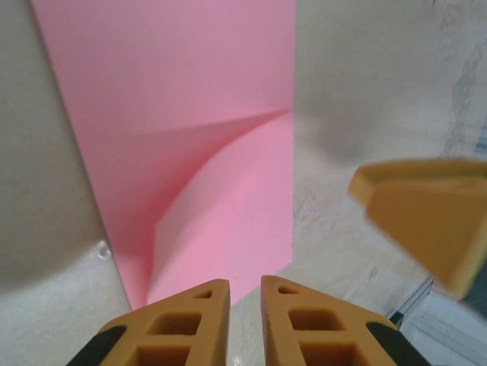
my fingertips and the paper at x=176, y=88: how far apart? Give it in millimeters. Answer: 70 mm
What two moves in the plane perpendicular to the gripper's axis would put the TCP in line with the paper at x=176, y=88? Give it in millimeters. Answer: left 23 mm, then up 56 mm
